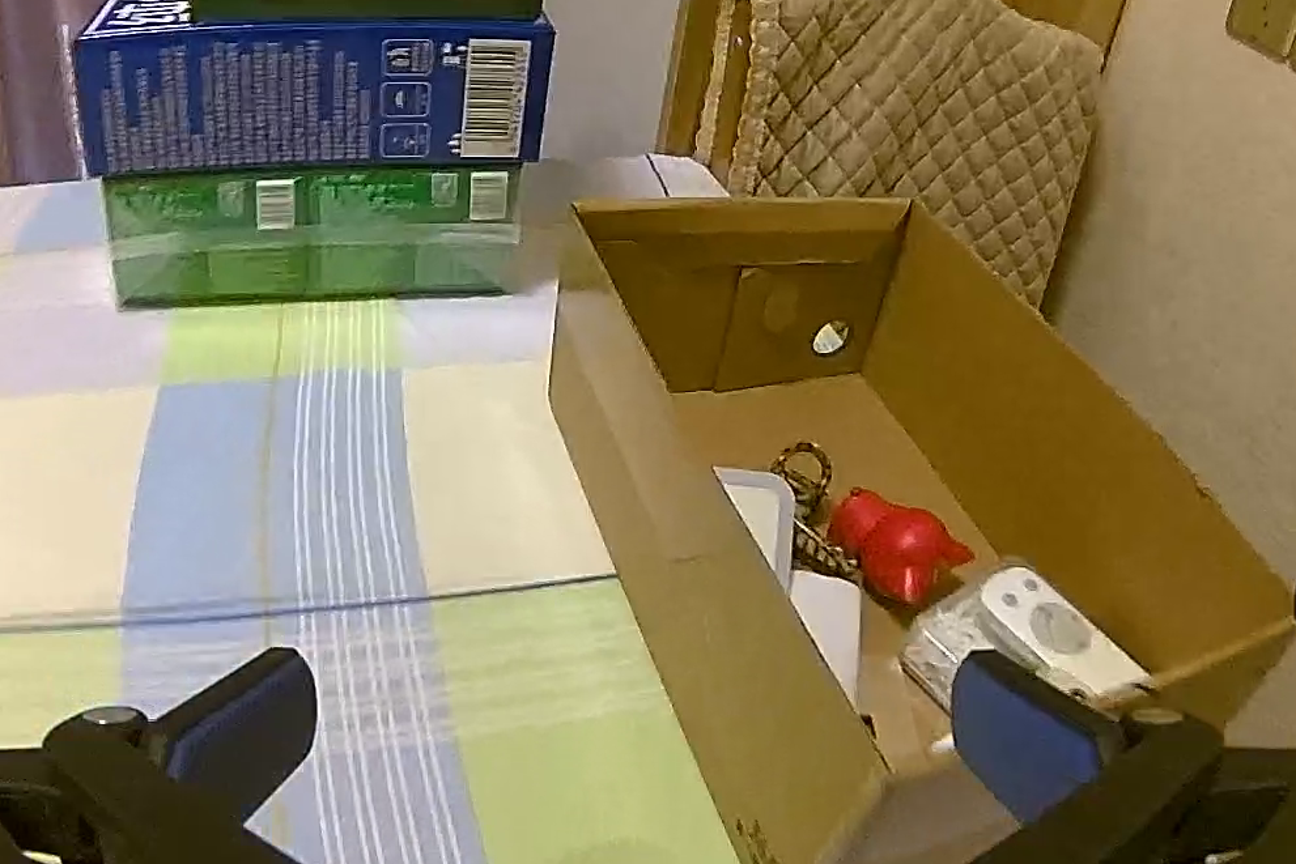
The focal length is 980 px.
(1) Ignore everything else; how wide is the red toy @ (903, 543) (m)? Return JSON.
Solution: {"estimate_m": 0.043}
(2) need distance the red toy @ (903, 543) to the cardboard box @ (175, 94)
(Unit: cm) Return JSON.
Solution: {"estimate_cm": 46.2}
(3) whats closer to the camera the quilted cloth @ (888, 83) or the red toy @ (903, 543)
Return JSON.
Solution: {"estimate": "red toy"}
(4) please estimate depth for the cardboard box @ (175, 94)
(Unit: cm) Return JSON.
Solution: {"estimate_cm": 49.0}
